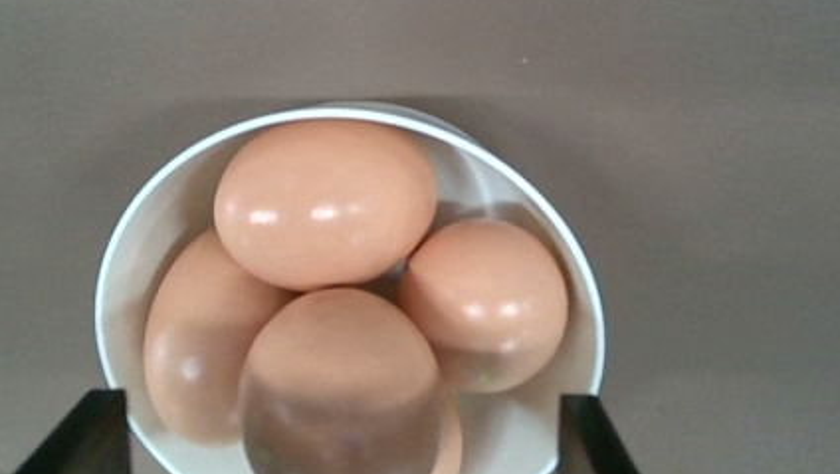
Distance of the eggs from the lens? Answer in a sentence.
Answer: I'd estimate 0.150 m.
